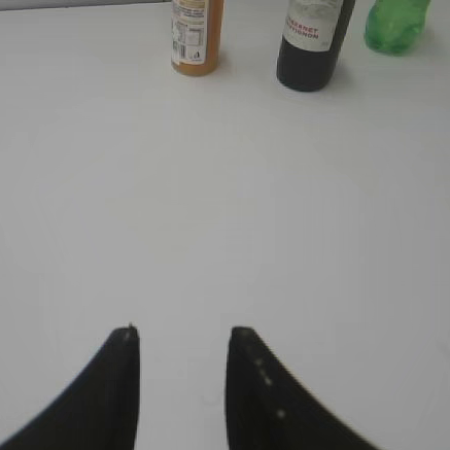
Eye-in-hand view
<question>What lateral offset do the fingertips have to make up to be aligned with the bottle at column 316, row 23?</question>
<answer>Right: 115 mm</answer>
<question>Suppose you drive the end effector forward by 700 mm. Would you still come up short of the bottle at column 316, row 23? Yes or no?</question>
<answer>No</answer>
<question>vertical offset, wrist-cam image, gripper line to the bottle at column 316, row 23</question>
<answer>Up: 88 mm</answer>
